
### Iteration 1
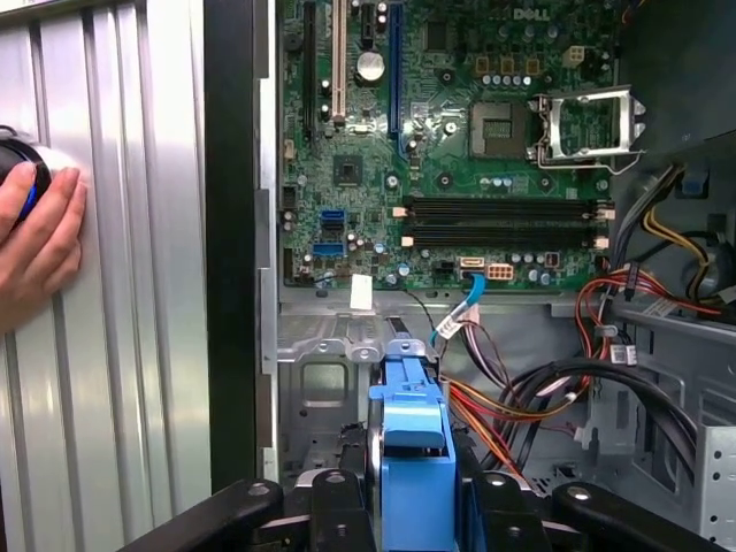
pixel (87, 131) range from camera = 350 millimetres
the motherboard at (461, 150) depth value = 337 millimetres

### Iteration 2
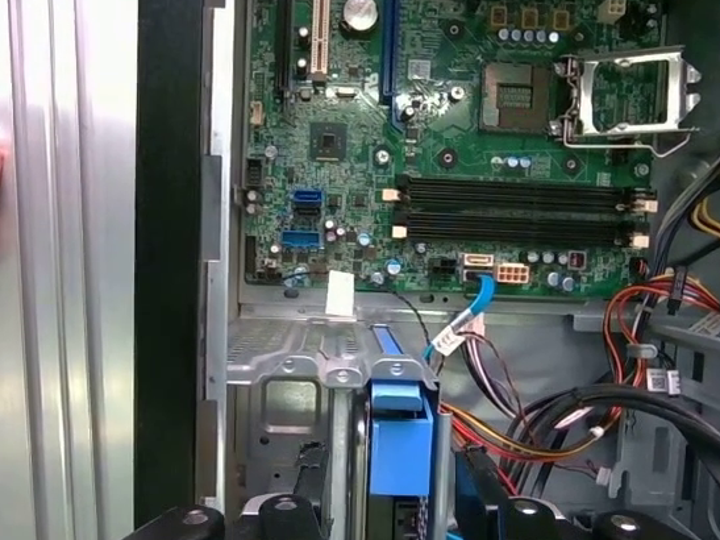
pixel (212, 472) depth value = 166 millimetres
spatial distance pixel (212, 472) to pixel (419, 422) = 71 millimetres
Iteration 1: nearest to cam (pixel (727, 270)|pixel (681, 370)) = pixel (681, 370)
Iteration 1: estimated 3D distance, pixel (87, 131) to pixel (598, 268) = 407 millimetres

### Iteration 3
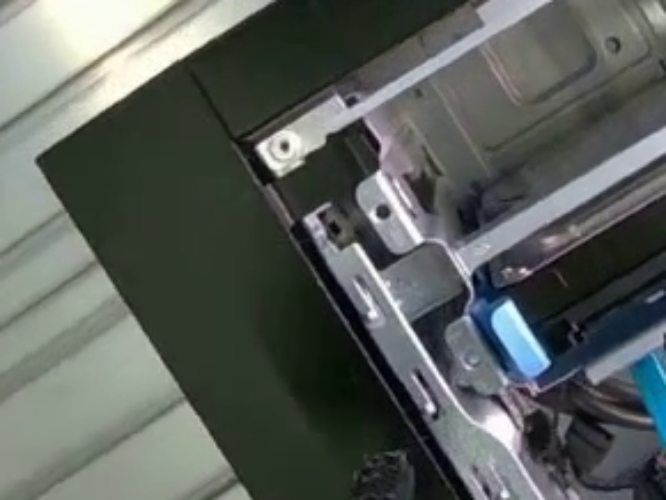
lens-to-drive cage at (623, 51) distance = 324 millimetres

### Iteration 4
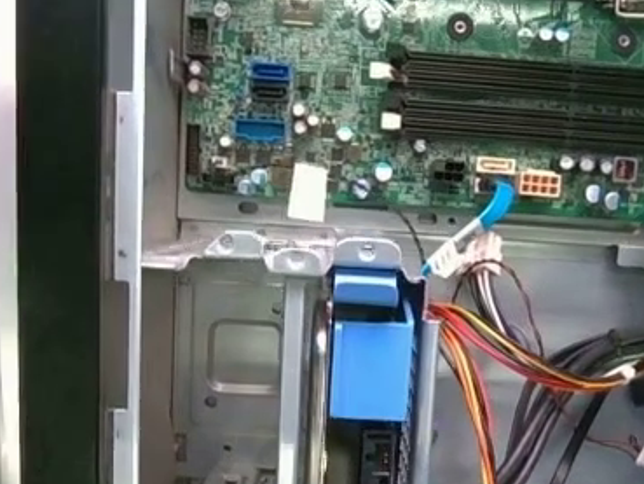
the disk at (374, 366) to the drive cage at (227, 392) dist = 178 millimetres
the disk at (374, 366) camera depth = 184 millimetres
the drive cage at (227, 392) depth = 346 millimetres

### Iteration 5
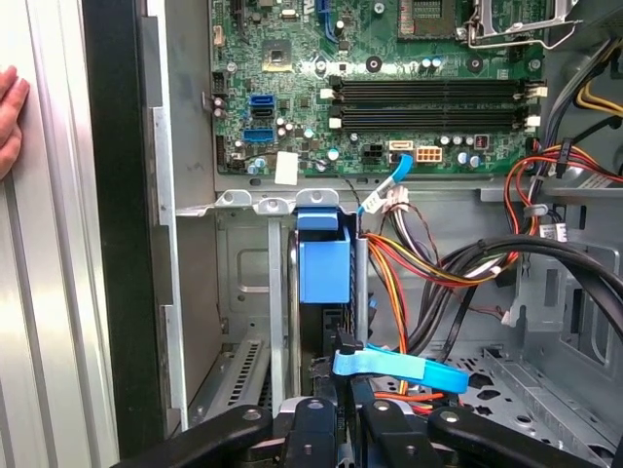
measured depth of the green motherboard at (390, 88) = 289 millimetres
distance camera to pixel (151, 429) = 156 millimetres
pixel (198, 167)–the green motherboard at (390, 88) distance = 154 millimetres

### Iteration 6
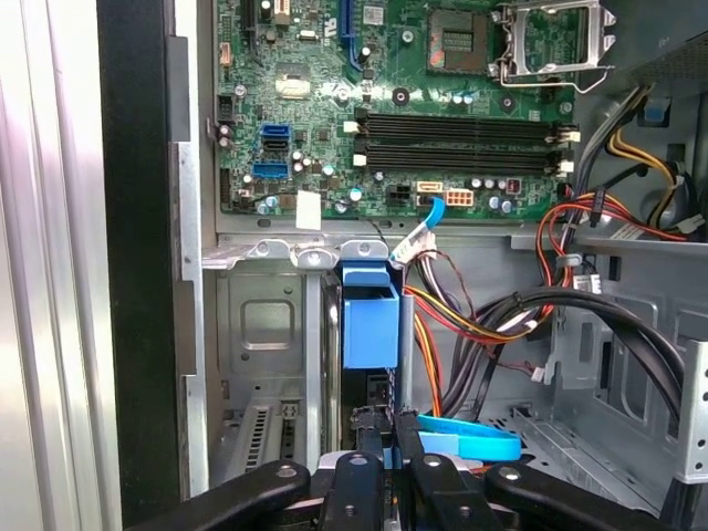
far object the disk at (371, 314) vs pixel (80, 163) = pixel (80, 163)
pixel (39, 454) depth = 314 millimetres
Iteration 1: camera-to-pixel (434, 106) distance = 335 millimetres
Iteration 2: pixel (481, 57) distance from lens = 312 millimetres
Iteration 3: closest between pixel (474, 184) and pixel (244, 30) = pixel (244, 30)
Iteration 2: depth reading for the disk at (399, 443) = 178 millimetres
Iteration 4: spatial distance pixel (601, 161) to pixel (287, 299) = 196 millimetres
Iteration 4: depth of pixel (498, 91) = 318 millimetres
